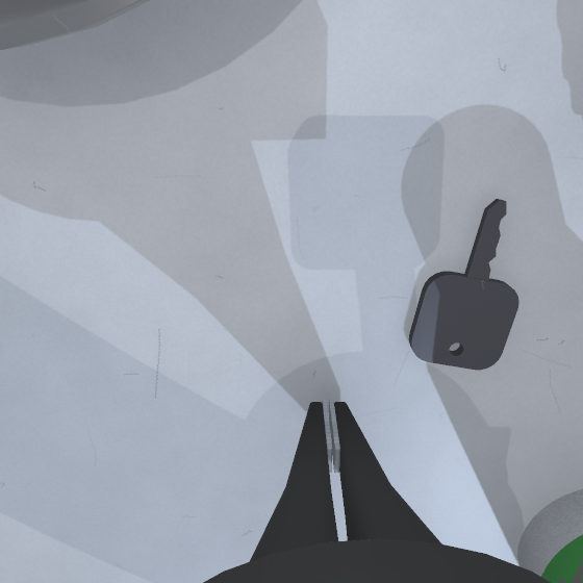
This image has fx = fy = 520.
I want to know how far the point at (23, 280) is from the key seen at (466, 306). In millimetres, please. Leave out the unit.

120

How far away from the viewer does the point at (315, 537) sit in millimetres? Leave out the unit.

92

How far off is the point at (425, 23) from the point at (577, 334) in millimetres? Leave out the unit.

94

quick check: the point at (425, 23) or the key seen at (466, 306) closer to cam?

point at (425, 23)

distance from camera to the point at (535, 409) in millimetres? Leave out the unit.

157

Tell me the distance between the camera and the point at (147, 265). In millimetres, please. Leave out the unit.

140

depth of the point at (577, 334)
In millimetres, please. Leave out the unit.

149

